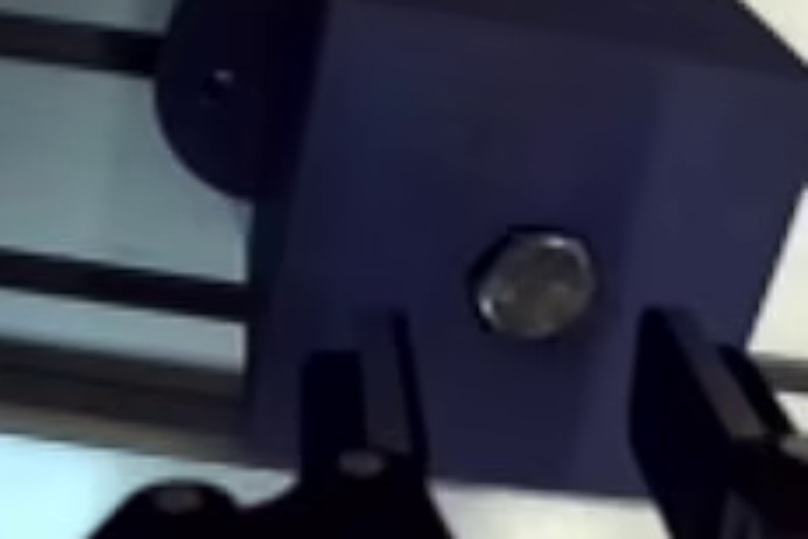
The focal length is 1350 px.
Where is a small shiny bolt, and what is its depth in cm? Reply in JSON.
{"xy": [540, 278], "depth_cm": 19.0}
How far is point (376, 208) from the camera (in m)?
0.19
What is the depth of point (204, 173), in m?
0.25
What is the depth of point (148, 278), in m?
0.28
